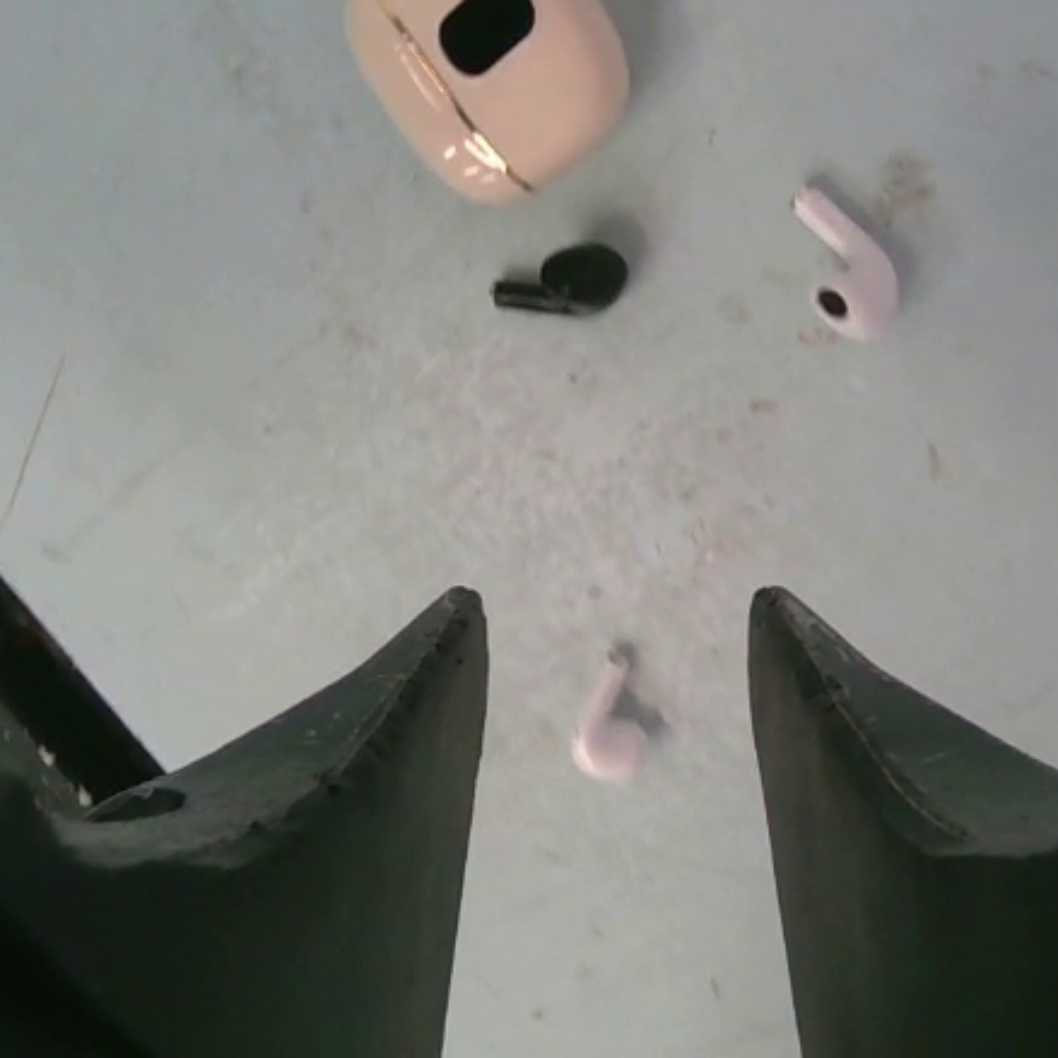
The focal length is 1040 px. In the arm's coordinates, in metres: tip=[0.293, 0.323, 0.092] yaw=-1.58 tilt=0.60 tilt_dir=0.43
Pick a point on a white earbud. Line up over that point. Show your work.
White earbud: at (861, 297)
Going straight down, the gripper lands at: (728, 433)
Error right in the image ~ 0.027 m
Error up in the image ~ 0.033 m
Image right, in the arm's axes = (cos(yaw), sin(yaw)) = (cos(-1.58), sin(-1.58)) = (-0.009, -1.000)
Image up, in the arm's axes = (-sin(yaw), cos(yaw)) = (1.000, -0.009)
Move = error right * image right + error up * image up = 0.027 * (-0.009, -1.000) + 0.033 * (1.000, -0.009) = (0.033, -0.027) m
Goal = tip + move = (0.293, 0.323) + (0.033, -0.027) = (0.326, 0.296) m
Distance to move = sqrt(0.033**2 + (-0.027)**2) = 0.043 m
Lined up before the move (within 0.02 m)? 0.043 >= 0.02, so no
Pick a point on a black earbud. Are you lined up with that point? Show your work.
Black earbud: at (584, 273)
Going straight down, the gripper lands at: (728, 433)
Error right in the image ~ -0.028 m
Error up in the image ~ 0.036 m
Image right, in the arm's axes = (cos(yaw), sin(yaw)) = (cos(-1.58), sin(-1.58)) = (-0.009, -1.000)
Image up, in the arm's axes = (-sin(yaw), cos(yaw)) = (1.000, -0.009)
Move = error right * image right + error up * image up = -0.028 * (-0.009, -1.000) + 0.036 * (1.000, -0.009) = (0.036, 0.028) m
Goal = tip + move = (0.293, 0.323) + (0.036, 0.028) = (0.329, 0.351) m
Distance to move = sqrt(0.036**2 + 0.028**2) = 0.046 m
Lined up (within 0.02 m)? 0.046 >= 0.02, so no
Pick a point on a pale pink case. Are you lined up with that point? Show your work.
Pale pink case: at (485, 44)
Going straight down, the gripper lands at: (728, 433)
Error right in the image ~ -0.041 m
Error up in the image ~ 0.079 m
Image right, in the arm's axes = (cos(yaw), sin(yaw)) = (cos(-1.58), sin(-1.58)) = (-0.009, -1.000)
Image up, in the arm's axes = (-sin(yaw), cos(yaw)) = (1.000, -0.009)
Move = error right * image right + error up * image up = -0.041 * (-0.009, -1.000) + 0.079 * (1.000, -0.009) = (0.079, 0.040) m
Goal = tip + move = (0.293, 0.323) + (0.079, 0.040) = (0.372, 0.363) m
Distance to move = sqrt(0.079**2 + 0.040**2) = 0.089 m
Lined up (within 0.02 m)? 0.089 >= 0.02, so no
